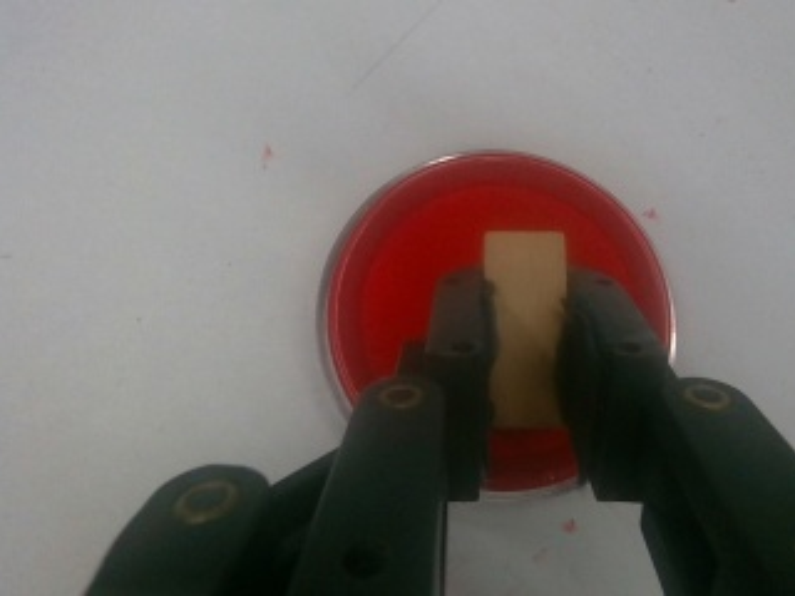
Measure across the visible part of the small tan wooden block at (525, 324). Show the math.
Actual size: about 3.4 cm
Edge pixels: (525, 232), (525, 425)
Size in the image = 425 - 232 = 193 px
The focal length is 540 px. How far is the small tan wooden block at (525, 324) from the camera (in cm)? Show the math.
Depth = focal length * actual size / size in the image = 540 * 3.4 / 193 = 9.5 cm
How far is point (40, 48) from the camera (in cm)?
14.0
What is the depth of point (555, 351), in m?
0.095
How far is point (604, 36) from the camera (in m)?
0.157
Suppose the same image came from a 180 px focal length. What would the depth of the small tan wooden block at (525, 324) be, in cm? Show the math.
Depth = focal length * actual size / size in the image = 180 * 3.4 / 193 = 3.2 cm
